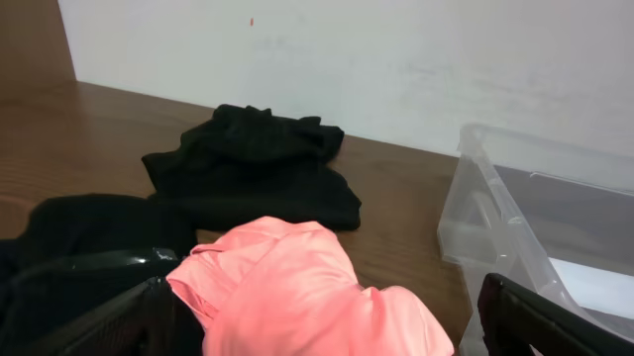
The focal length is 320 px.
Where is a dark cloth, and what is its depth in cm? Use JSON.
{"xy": [245, 172], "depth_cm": 36.6}
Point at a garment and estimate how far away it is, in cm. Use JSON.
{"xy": [264, 283], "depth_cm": 24.2}
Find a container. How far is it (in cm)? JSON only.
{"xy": [538, 199], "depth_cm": 39.0}
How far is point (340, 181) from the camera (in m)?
0.41
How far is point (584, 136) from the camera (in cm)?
56.6
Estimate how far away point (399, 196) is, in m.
0.46
